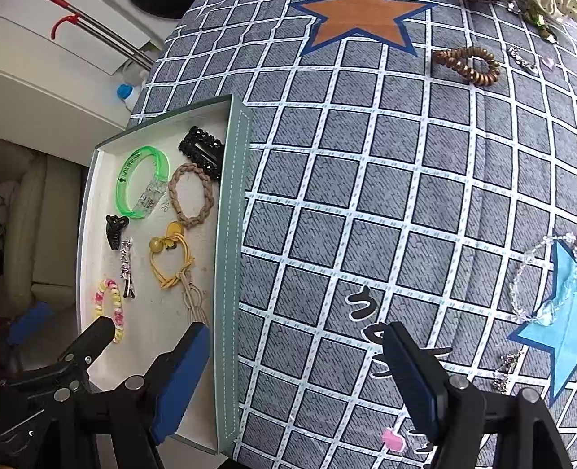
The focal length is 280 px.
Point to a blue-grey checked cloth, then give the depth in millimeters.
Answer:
(392,199), 183 millimeters

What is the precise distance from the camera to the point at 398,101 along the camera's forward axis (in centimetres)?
19.0

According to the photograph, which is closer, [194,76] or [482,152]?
[482,152]

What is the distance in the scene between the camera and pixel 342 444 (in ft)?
0.548

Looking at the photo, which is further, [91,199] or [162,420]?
[91,199]

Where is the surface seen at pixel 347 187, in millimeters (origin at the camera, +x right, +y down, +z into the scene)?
(42, -34, 195)

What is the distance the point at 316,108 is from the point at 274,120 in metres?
0.037

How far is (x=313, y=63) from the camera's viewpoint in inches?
8.67

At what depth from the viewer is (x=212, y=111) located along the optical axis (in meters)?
0.225

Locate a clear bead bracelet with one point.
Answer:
[541, 281]

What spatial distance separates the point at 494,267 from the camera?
15.1cm

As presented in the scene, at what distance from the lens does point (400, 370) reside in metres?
0.086

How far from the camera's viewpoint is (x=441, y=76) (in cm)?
18.0

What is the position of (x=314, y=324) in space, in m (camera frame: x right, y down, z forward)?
(0.019, 0.064, 0.190)

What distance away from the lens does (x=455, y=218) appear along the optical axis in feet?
0.541

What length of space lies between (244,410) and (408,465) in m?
0.146

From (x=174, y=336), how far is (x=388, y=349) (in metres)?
0.199

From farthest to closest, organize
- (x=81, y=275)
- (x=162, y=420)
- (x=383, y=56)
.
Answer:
(x=81, y=275) > (x=383, y=56) > (x=162, y=420)

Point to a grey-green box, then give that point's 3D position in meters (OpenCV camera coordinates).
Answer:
(230,263), at (-0.043, 0.021, 0.199)

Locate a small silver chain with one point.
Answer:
(505, 370)

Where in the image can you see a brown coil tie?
(469,65)

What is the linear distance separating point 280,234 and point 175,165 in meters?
0.134
